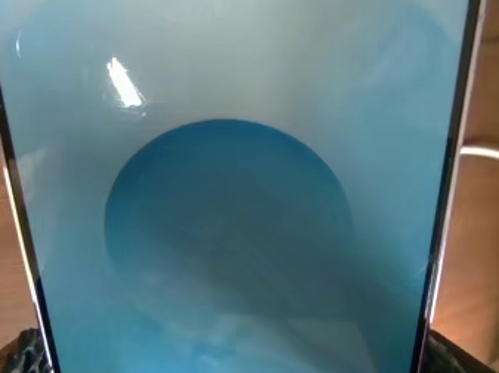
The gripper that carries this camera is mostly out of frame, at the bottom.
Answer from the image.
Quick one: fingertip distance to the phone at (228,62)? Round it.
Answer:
6 centimetres
